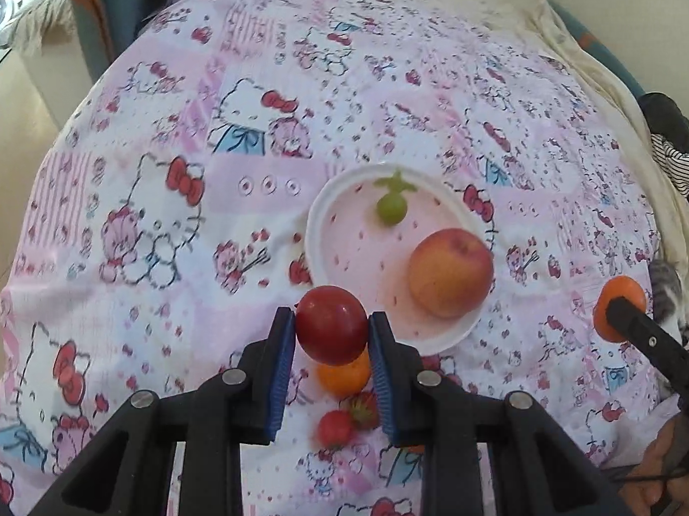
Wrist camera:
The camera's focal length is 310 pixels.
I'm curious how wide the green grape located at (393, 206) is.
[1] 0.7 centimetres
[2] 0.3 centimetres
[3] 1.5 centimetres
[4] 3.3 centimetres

[4] 3.3 centimetres

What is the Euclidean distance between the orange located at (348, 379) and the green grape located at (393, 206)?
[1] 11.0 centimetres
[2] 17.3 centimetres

[2] 17.3 centimetres

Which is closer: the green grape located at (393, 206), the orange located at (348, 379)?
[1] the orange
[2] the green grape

[1] the orange

